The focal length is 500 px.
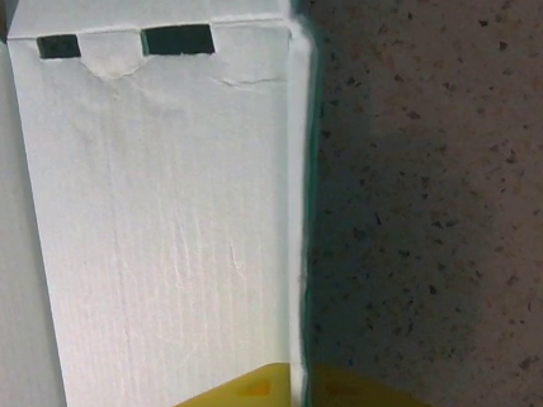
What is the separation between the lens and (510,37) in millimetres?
138

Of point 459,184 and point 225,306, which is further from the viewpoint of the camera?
point 459,184

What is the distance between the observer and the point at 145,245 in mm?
123

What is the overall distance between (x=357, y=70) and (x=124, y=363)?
107 millimetres

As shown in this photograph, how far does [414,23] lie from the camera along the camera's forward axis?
0.144 m

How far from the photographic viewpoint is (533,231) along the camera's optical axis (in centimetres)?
14.1

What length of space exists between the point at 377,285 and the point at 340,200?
29 millimetres

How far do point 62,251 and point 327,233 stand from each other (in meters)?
0.076

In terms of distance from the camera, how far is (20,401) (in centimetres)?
16.3

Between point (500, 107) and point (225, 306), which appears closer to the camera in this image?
point (225, 306)

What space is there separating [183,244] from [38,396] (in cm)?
8.4

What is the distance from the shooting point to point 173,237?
0.390 feet

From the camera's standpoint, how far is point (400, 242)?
150 millimetres

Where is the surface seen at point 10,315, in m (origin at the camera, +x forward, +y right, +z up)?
(0.152, -0.079, -0.034)

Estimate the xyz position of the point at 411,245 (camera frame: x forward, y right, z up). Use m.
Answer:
(0.149, 0.043, -0.013)

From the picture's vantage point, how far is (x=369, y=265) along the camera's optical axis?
0.501ft
